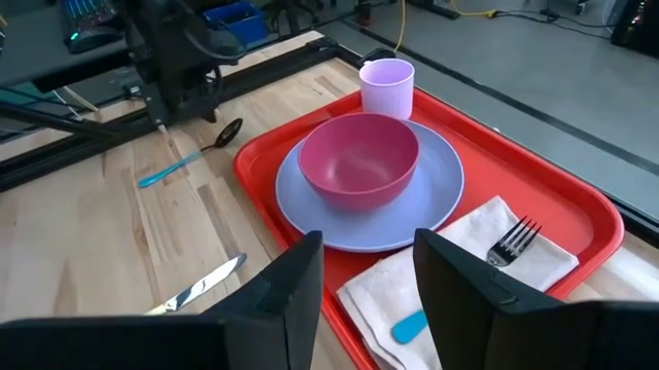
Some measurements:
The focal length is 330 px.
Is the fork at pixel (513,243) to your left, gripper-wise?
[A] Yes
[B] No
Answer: B
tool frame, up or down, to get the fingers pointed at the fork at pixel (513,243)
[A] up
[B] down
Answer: B
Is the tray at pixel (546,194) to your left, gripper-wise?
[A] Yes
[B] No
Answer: B
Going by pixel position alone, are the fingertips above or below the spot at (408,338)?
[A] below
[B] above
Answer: B
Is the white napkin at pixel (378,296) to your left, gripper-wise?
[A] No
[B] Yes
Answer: A
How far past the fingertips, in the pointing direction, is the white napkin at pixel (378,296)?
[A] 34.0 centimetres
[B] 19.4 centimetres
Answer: B
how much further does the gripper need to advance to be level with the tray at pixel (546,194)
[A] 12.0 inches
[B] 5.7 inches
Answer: A
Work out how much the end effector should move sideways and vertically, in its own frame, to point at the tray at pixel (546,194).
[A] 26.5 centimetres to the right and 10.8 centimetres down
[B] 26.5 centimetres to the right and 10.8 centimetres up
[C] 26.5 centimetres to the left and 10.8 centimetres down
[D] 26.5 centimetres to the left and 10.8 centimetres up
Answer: A
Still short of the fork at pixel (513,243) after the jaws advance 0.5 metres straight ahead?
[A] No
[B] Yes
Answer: A
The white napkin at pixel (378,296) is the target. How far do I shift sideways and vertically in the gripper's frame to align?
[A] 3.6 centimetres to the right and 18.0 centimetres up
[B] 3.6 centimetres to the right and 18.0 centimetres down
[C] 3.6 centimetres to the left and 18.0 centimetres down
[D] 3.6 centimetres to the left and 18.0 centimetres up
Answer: B
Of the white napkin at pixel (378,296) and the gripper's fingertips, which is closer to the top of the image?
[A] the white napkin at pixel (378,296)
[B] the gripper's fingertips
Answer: B
